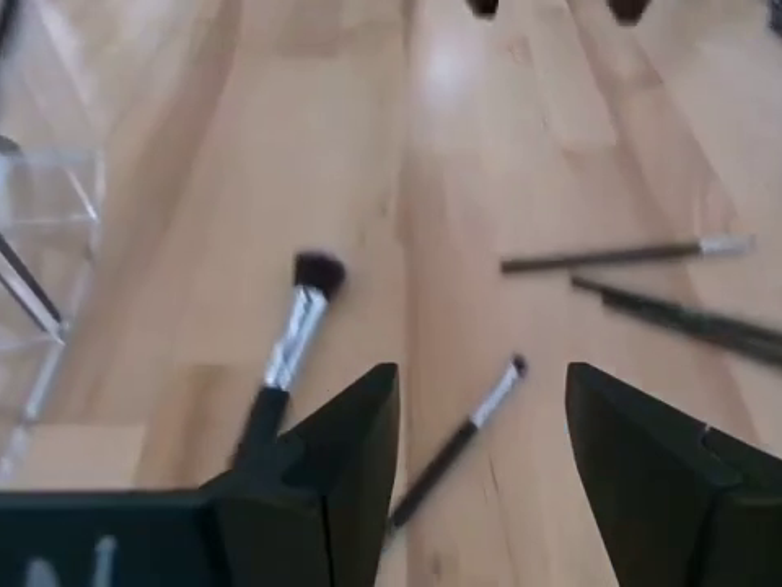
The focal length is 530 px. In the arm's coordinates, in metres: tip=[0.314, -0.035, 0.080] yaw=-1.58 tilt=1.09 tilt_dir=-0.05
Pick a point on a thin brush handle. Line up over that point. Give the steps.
Thin brush handle: at (272, 398)
Going straight down, the gripper lands at: (448, 533)
Error right in the image ≈ -0.063 m
Error up in the image ≈ 0.041 m
Image right, in the arm's axes = (cos(yaw), sin(yaw)) = (cos(-1.58), sin(-1.58)) = (-0.009, -1.000)
Image up, in the arm's axes = (-sin(yaw), cos(yaw)) = (1.000, -0.009)
Move = error right · image right + error up · image up = -0.063 · (-0.009, -1.000) + 0.041 · (1.000, -0.009) = (0.042, 0.063) m
New position = tip + move = (0.314, -0.035) + (0.042, 0.063) = (0.356, 0.028) m
Length of the move = √(0.042² + 0.063²) = 0.076 m
Lined up before the move (within 0.02 m)? 0.076 ≥ 0.02, so no
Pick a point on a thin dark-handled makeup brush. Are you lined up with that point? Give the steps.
Thin dark-handled makeup brush: at (320, 278)
Going straight down, the gripper lands at: (448, 533)
Error right in the image ≈ -0.055 m
Error up in the image ≈ 0.100 m
Image right, in the arm's axes = (cos(yaw), sin(yaw)) = (cos(-1.58), sin(-1.58)) = (-0.009, -1.000)
Image up, in the arm's axes = (-sin(yaw), cos(yaw)) = (1.000, -0.009)
Move = error right · image right + error up · image up = -0.055 · (-0.009, -1.000) + 0.100 · (1.000, -0.009) = (0.100, 0.054) m
New position = tip + move = (0.314, -0.035) + (0.100, 0.054) = (0.414, 0.019) m
Length of the move = √(0.100² + 0.054²) = 0.114 m
Lined up (within 0.02 m)? 0.114 ≥ 0.02, so no
